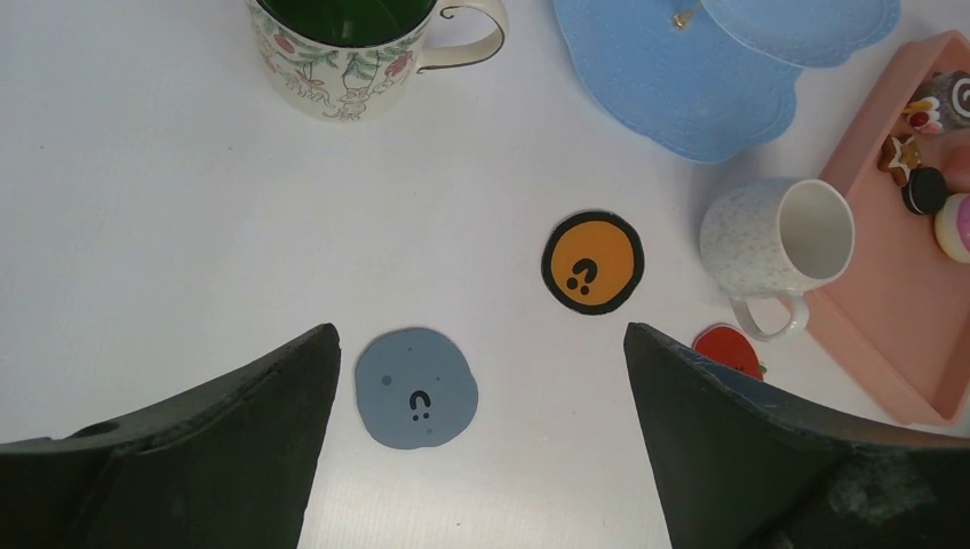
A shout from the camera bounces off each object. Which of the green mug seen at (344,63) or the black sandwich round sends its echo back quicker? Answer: The green mug
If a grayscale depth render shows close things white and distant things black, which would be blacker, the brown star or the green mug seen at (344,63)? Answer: The brown star
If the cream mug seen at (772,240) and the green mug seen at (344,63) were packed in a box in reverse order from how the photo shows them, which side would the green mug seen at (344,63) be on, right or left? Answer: Right
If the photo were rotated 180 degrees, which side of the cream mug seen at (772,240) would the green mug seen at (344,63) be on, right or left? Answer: Right
